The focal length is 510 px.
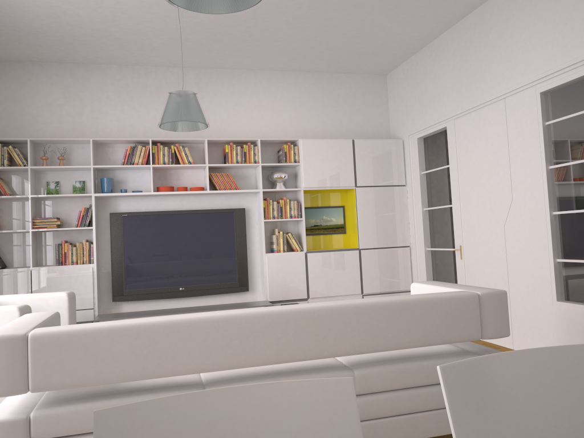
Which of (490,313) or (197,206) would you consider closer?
(490,313)

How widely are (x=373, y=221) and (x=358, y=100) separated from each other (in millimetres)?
1793

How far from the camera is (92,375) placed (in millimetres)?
2236

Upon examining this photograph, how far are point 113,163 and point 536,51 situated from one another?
4.79m

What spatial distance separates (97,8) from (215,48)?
1511 mm

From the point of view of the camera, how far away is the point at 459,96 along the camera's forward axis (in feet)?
18.6

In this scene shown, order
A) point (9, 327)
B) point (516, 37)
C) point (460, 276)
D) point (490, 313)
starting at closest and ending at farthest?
point (9, 327) → point (490, 313) → point (516, 37) → point (460, 276)

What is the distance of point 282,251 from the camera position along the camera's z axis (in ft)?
21.2

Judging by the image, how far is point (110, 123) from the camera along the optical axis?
635cm

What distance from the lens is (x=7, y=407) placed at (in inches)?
90.3

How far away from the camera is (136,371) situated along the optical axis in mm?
2281

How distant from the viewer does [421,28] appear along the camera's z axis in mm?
5745

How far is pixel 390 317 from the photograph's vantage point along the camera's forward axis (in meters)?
2.62

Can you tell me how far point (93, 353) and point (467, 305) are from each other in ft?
6.23

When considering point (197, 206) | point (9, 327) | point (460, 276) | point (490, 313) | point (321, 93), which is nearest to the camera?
point (9, 327)

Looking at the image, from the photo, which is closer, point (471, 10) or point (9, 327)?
point (9, 327)

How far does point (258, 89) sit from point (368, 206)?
2.17m

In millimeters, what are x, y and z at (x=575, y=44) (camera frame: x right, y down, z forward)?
(2298, -1325, 4095)

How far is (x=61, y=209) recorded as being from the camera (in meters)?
6.05

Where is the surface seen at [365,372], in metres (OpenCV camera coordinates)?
(0.37, 0.84, 2.57)

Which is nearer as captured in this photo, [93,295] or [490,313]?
[490,313]

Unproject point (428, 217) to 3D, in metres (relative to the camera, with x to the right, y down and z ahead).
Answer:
(1.77, 0.11, 6.56)

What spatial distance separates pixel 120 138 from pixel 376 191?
333 cm
